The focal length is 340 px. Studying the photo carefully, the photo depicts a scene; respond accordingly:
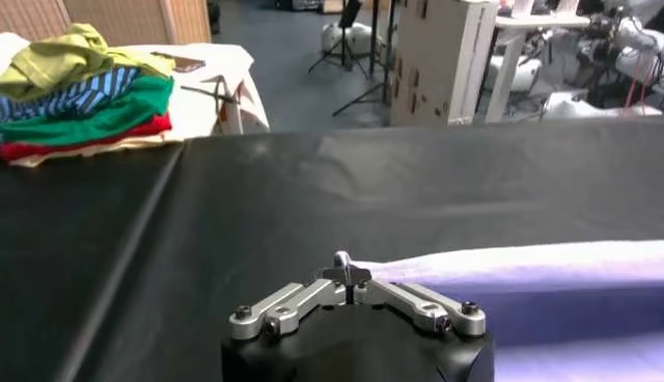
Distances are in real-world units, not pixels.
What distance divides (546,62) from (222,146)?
3.84 meters

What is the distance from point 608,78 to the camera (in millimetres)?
1932

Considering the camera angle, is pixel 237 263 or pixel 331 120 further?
pixel 331 120

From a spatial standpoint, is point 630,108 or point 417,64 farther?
point 630,108

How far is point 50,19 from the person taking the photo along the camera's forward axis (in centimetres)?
163.5

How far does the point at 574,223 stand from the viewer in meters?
0.39

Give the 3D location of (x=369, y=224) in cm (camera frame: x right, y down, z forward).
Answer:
(4.2, 3.7, 38.9)

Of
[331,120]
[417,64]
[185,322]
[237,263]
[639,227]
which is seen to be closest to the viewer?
[185,322]

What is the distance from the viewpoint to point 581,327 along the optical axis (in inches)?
10.71

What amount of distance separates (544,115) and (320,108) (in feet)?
4.87

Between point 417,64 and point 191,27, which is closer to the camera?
point 417,64

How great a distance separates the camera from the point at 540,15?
1.31 metres

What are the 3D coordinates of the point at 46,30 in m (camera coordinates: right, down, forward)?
(-1.394, -0.785, 1.646)

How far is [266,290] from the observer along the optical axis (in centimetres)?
31.8

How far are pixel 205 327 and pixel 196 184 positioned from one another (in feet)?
0.71

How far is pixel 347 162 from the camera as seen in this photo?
1.601 feet

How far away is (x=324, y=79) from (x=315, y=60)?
0.55m

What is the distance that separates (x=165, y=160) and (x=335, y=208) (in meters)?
0.27

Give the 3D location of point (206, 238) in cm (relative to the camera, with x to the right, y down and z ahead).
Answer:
(-13.7, 5.0, 37.1)

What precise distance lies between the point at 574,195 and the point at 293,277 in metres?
0.37

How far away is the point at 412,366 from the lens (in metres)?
0.13

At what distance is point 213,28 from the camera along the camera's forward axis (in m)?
4.27

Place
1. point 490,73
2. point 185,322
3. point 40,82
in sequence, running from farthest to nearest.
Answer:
point 490,73 > point 40,82 > point 185,322
